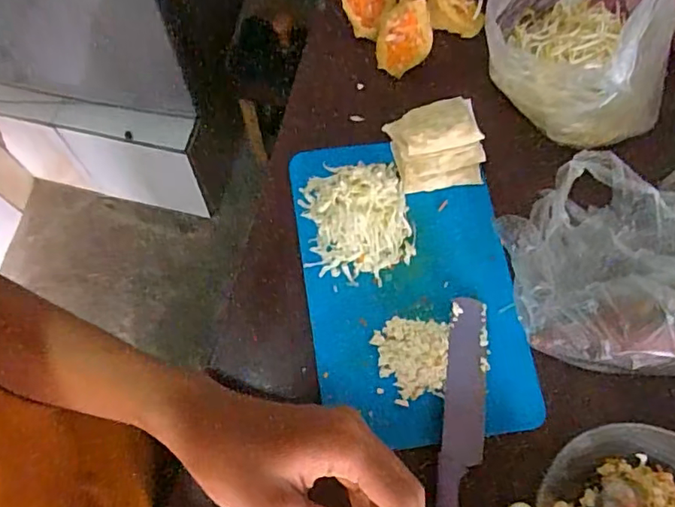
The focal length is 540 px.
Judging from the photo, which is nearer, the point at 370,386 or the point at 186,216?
the point at 370,386

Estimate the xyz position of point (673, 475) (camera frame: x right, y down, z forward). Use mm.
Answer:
(266, 176, 423)

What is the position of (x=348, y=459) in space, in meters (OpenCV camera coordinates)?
(0.005, 0.103, 0.267)

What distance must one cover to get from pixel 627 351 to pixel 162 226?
1.314 meters

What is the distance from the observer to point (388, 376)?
463mm

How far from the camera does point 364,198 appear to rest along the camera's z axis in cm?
49.3

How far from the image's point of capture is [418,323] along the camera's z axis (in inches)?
18.78

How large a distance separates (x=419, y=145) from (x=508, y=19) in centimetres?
17.6

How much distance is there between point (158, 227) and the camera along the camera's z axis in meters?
1.516

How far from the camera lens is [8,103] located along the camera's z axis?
1194 millimetres

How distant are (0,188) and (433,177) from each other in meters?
1.267

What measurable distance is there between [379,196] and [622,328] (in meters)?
0.230

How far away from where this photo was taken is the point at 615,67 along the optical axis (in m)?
0.447

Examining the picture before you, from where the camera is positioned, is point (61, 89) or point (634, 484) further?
point (61, 89)

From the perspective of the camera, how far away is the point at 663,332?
417 mm

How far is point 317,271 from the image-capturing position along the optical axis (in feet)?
1.633

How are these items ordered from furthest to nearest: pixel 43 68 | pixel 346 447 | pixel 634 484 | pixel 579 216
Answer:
pixel 43 68
pixel 579 216
pixel 634 484
pixel 346 447

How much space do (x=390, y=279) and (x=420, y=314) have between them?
4.2 cm

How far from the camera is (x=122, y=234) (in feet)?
4.970

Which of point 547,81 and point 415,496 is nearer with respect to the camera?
point 415,496

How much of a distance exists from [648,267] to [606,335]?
0.266 ft

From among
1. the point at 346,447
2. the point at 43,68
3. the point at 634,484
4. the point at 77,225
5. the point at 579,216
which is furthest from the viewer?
the point at 77,225

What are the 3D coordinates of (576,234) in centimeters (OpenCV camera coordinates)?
(21.2, -1.6, 48.3)
